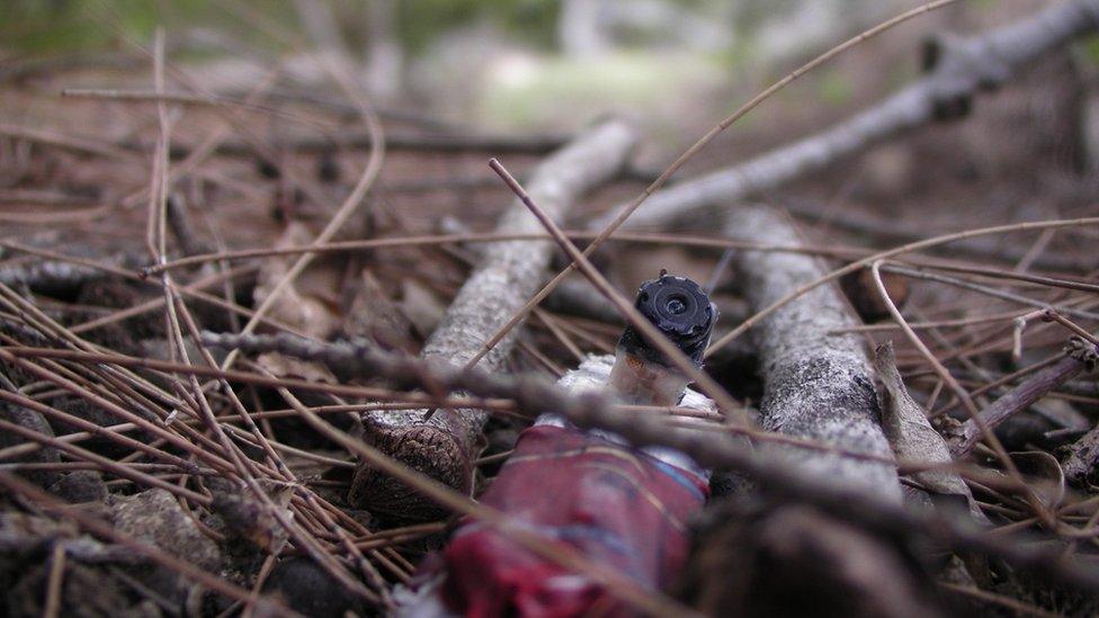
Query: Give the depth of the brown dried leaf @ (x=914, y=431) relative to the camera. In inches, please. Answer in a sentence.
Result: The z-distance from the camera to the brown dried leaf @ (x=914, y=431) is 4.2in.
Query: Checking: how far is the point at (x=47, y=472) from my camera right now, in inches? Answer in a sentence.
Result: Relative to the camera, the point at (x=47, y=472) sits at a depth of 4.0in.
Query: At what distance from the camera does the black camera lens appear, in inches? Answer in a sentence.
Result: Along the camera's viewing axis, the black camera lens is 4.1in out.
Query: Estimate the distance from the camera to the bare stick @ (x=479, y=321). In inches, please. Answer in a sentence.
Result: The distance between the lens and the bare stick @ (x=479, y=321) is 5.2in.
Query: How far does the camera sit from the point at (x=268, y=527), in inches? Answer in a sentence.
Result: Looking through the camera, the point at (x=268, y=527) is about 3.8in away.
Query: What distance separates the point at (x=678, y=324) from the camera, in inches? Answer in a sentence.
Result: The range from the camera to the point at (x=678, y=324) is 4.0in.
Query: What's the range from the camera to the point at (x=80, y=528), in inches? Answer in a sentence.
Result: The point at (x=80, y=528) is at a depth of 3.6in.
